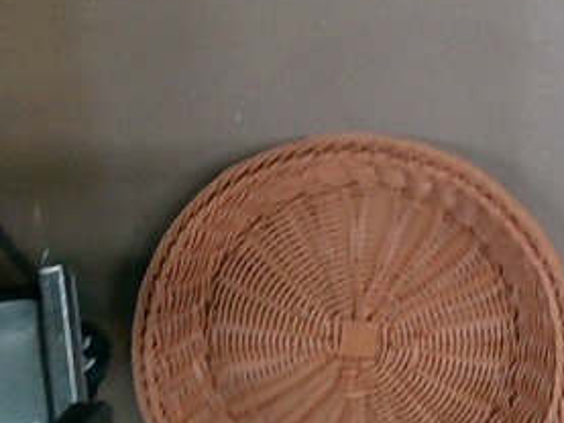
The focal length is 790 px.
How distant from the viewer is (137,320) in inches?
21.23

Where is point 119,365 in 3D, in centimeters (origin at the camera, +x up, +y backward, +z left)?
(-11.0, -60.7, 11.5)

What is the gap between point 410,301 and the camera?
54.4 cm

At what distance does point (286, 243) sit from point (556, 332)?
191 millimetres

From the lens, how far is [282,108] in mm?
554

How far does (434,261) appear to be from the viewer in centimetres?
53.6

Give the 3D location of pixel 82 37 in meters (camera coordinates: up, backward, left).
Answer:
(0.121, -0.569, 0.135)

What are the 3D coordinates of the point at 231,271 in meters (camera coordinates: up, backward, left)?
(-0.041, -0.564, 0.033)

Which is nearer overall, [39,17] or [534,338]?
[534,338]

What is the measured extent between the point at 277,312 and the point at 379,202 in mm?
106

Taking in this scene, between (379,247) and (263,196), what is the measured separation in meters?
0.086

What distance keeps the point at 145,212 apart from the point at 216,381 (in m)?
0.130

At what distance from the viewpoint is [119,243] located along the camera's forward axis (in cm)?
59.0

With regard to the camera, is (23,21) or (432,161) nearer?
(432,161)

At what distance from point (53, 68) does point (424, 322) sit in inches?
12.30

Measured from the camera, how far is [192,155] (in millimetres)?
570

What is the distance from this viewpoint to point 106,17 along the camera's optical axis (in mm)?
563

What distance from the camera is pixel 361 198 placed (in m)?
0.539

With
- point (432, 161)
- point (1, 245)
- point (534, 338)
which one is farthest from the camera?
point (1, 245)

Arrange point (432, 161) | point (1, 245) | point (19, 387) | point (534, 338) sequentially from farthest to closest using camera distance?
point (1, 245) → point (19, 387) → point (534, 338) → point (432, 161)

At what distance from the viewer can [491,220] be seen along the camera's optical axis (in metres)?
0.504

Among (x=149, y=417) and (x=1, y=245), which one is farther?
(x=1, y=245)

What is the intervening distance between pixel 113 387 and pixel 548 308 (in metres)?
0.320
